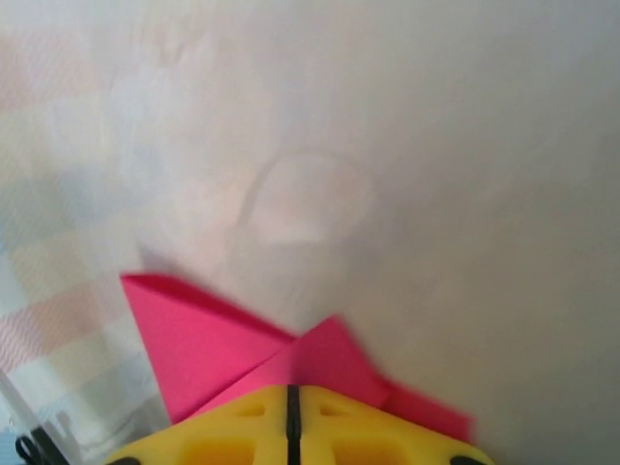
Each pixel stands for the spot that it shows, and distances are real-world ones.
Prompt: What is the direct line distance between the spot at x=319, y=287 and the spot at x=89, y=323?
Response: 14 centimeters

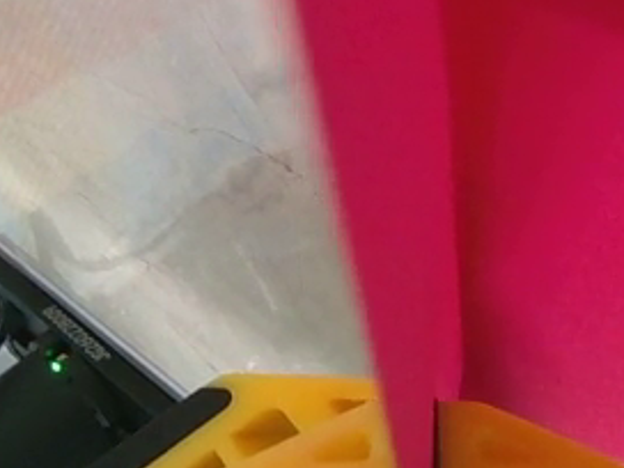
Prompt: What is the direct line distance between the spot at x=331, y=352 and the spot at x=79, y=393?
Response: 20 centimeters

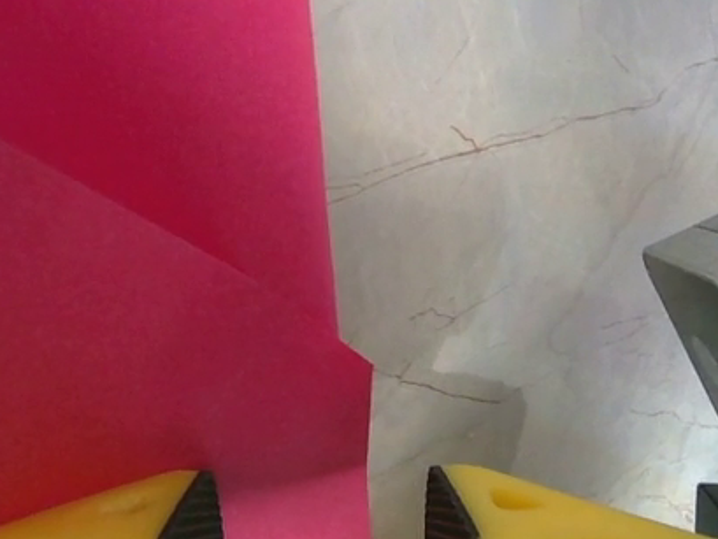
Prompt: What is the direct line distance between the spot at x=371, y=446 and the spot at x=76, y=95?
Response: 7 centimeters

